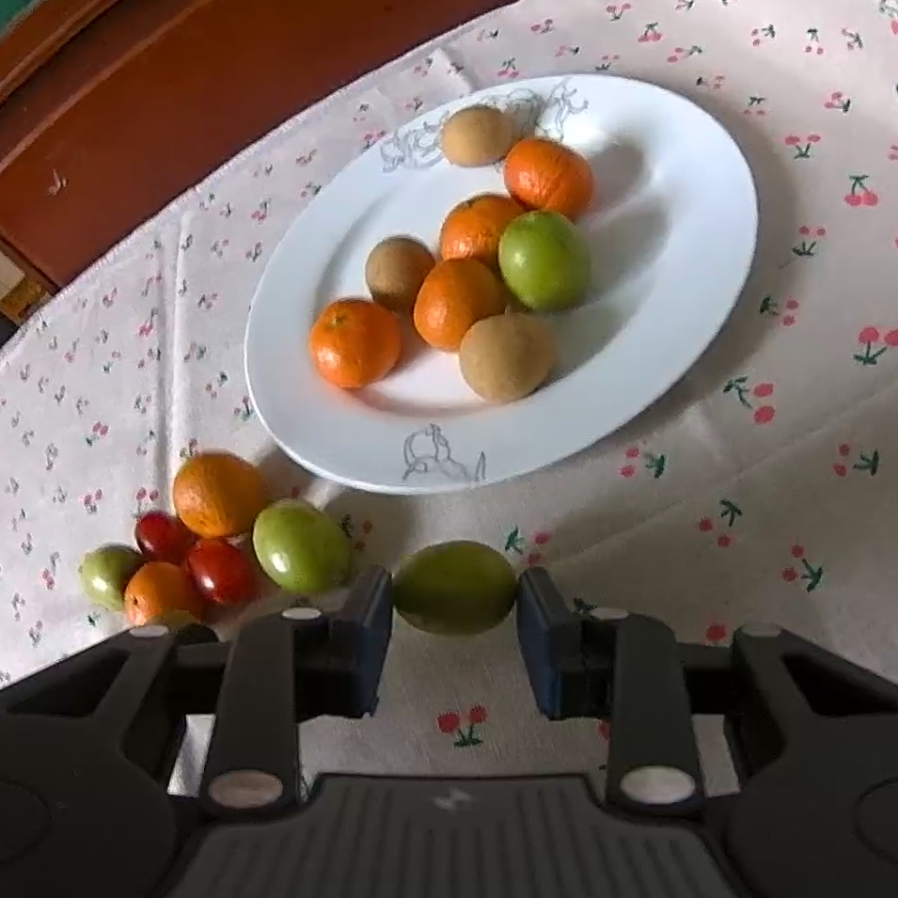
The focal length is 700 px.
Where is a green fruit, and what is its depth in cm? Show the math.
Position in the image: (456, 587)
Edges: (456, 541), (456, 636)
Apparent span = 636 − 541 = 95 px
Physical span ≈ 2.0 cm
Depth = focal length × physical span ÷ apparent span = 700 × 2.0 ÷ 95 = 14.7 cm
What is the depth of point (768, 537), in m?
0.165
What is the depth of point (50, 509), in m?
0.319
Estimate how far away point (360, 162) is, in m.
0.320
